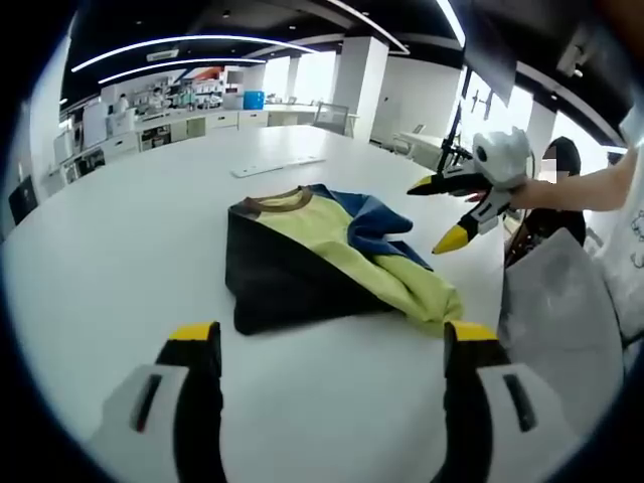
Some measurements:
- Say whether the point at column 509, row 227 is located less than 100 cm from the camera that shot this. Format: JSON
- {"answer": false}
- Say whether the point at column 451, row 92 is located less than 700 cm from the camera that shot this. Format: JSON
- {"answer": true}
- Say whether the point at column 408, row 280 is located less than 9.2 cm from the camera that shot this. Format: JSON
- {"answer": false}
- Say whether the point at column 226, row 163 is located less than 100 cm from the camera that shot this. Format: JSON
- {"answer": true}
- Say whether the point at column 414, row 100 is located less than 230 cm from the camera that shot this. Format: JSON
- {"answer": false}
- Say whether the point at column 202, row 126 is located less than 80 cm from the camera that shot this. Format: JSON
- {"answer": false}
